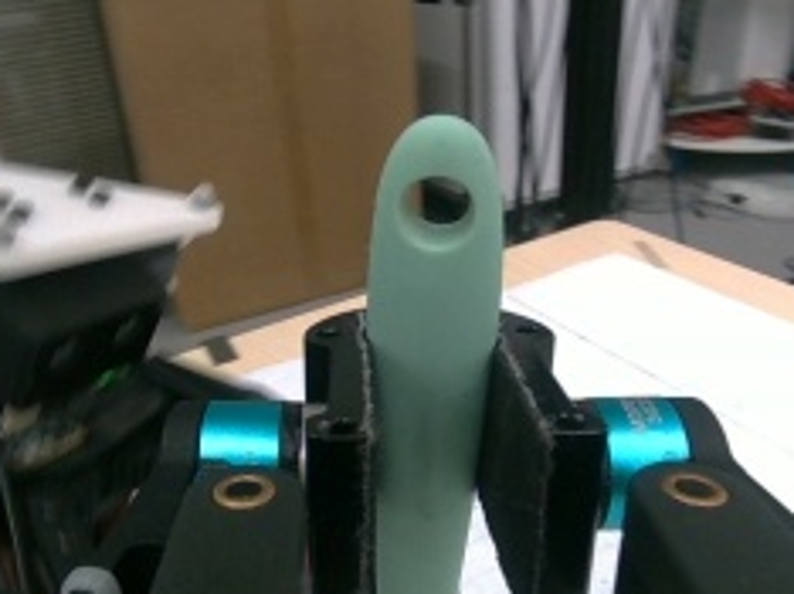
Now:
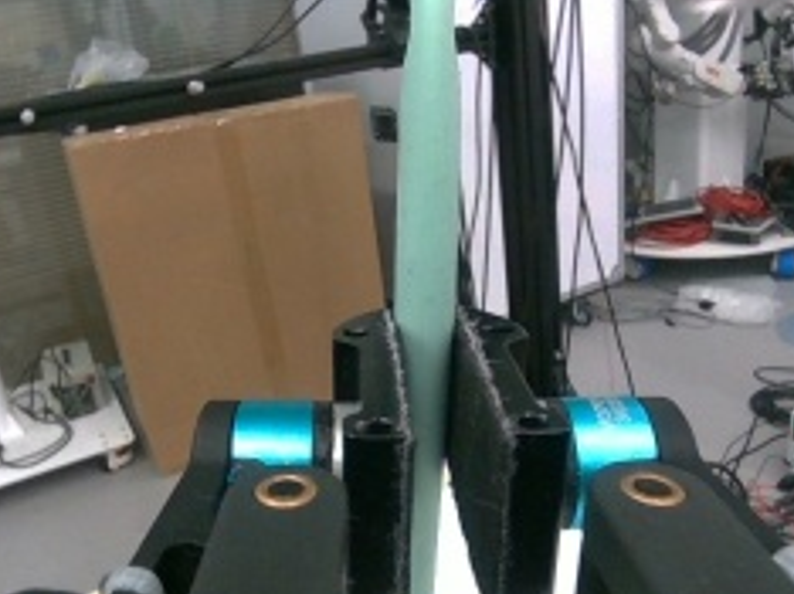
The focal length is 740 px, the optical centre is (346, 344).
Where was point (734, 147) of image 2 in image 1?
[781, 40]
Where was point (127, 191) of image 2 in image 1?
[165, 26]
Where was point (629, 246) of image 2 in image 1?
[663, 136]
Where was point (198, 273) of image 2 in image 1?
[234, 122]
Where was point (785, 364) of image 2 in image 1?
out of view
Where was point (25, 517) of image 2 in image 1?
hidden
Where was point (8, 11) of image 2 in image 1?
out of view
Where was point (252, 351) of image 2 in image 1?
[284, 210]
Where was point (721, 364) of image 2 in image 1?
[751, 253]
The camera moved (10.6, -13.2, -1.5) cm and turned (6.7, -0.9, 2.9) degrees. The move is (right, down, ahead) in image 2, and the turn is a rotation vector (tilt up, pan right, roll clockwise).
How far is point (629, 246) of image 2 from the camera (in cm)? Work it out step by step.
Same point in image 1: (663, 136)
Lens distortion: small
Corrected for the turn = (663, 136) rotated by (-6.7, 0.9, -2.9) degrees = (660, 210)
Shift in y = 210 − 246 = -36 px
Pixels from centre = 210 − 344 = -134 px
Depth = (focal length × move down − pixels from centre × move ahead) ÷ shift = (740 × (-13.2) − (-134) × (-1.5)) ÷ (-36) = (-9768 − 201) ÷ (-36) = -9969 ÷ (-36) = 276.9 cm
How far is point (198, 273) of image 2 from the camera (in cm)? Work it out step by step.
Same point in image 1: (234, 122)
Lens distortion: small
Corrected for the turn = (234, 122) rotated by (-6.7, 0.9, -2.9) degrees = (240, 219)
Shift in y = 219 − 273 = -54 px
Pixels from centre = 219 − 344 = -125 px
Depth = (focal length × move down − pixels from centre × move ahead) ÷ shift = (740 × (-13.2) − (-125) × (-1.5)) ÷ (-54) = (-9768 − 187.5) ÷ (-54) = -9955.5 ÷ (-54) = 184.4 cm
